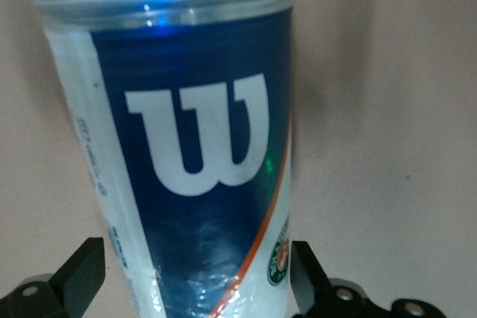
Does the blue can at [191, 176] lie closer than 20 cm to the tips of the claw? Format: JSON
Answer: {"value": true}
